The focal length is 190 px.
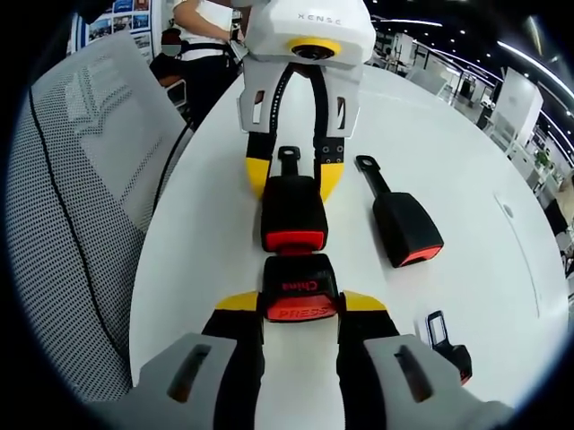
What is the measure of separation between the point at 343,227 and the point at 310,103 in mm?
335

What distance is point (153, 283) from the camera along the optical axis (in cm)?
13.1

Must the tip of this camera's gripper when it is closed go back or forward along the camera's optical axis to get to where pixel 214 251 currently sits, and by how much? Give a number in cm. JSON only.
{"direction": "forward", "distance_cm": 3.1}

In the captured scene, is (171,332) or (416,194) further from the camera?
(416,194)

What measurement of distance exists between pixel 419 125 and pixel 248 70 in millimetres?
447

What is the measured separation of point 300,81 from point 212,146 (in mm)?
455

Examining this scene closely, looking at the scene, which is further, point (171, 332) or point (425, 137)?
point (425, 137)

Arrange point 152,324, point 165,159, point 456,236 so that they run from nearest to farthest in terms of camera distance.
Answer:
point 152,324 < point 456,236 < point 165,159

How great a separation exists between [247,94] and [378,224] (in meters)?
0.16

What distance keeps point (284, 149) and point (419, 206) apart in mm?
177

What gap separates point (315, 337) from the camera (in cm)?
11.8

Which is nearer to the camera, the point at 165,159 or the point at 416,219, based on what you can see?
the point at 416,219

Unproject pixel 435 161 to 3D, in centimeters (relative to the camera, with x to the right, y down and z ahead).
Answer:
(26.1, -9.9, 26.9)

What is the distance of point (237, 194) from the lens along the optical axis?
19.8 centimetres

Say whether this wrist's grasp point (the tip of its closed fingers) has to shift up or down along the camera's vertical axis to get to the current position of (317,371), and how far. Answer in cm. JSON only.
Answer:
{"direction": "down", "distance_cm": 4.8}

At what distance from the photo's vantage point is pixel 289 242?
142 millimetres

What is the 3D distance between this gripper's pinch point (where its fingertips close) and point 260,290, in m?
0.03

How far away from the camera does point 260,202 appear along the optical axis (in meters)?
0.19

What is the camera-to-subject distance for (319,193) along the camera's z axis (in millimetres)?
172

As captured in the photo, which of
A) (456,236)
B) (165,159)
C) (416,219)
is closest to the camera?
(416,219)

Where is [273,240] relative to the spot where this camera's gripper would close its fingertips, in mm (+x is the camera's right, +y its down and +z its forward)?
(-19, -43, 15)

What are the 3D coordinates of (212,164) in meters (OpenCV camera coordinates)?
(-0.107, -0.068, 0.231)

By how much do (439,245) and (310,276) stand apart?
0.396 ft

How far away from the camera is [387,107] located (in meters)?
0.41

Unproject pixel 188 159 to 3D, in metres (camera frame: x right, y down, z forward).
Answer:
(-0.152, -0.083, 0.240)

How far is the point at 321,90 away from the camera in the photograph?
13.0 centimetres

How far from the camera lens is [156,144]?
0.708 feet
